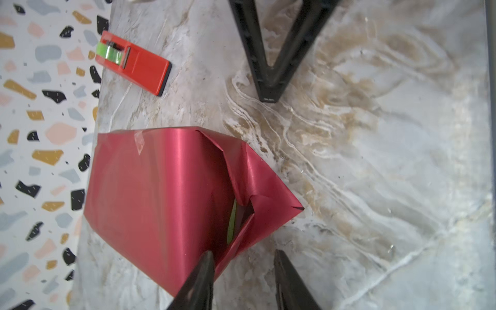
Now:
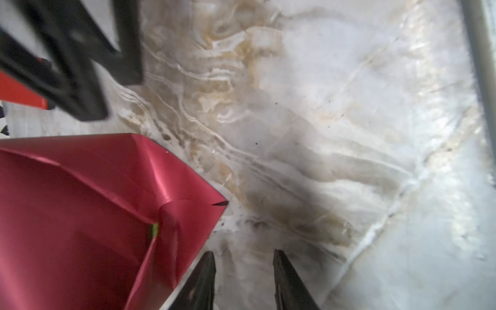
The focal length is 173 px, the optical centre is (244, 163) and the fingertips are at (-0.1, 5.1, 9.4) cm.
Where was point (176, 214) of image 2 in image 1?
[256, 204]
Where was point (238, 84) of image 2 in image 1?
[336, 136]
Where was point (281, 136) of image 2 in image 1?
[360, 178]
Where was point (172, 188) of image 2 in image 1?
[259, 185]
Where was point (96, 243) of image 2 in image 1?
[216, 205]
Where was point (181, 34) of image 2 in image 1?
[301, 91]
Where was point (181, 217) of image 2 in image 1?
[259, 208]
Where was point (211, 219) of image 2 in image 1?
[285, 216]
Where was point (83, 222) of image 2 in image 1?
[215, 189]
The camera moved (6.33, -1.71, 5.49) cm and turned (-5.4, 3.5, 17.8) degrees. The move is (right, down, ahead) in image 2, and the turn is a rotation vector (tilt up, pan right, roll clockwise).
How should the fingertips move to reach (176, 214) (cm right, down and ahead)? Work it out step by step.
Match in image 1: (256, 204)
Lens distortion: small
Corrected for the turn = (256, 204) rotated by (5.4, -3.5, -17.8) degrees = (255, 183)
Parallax in x = 255 - 176 = 79 px
Pixels from centre = 255 - 244 = 11 px
Depth = (focal length * move right - pixels from centre * move ahead) / parallax = (173 * 6.33 - 11 * 5.49) / 79 = (1095.09 - 60.39) / 79 = 1034.7 / 79 = 13.1 cm
Right of the camera ≈ -5.2 cm
Down from the camera ≈ 3.5 cm
Offset = (right, down, depth) - fingertips = (-5.2, 3.5, 13.1) - (-0.1, 5.1, 9.4) = (-5.1, -1.6, 3.7) cm
Would closing now pinch that exact spot? no
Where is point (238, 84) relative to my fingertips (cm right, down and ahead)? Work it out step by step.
Match in image 1: (336, 136)
Lens distortion: small
Corrected for the turn = (336, 136) rotated by (5.4, -3.5, -17.8) degrees = (310, 95)
Parallax in x = 310 - 238 = 72 px
Pixels from centre = 310 - 244 = 66 px
Depth = (focal length * move right - pixels from centre * move ahead) / parallax = (173 * 6.33 - 66 * 5.49) / 72 = (1095.09 - 362.34) / 72 = 732.75 / 72 = 10.2 cm
Right of the camera ≈ -0.4 cm
Down from the camera ≈ -4.4 cm
Offset = (right, down, depth) - fingertips = (-0.4, -4.4, 10.2) - (-0.1, 5.1, 9.4) = (-0.3, -9.5, 0.8) cm
Would closing now pinch that exact spot? no
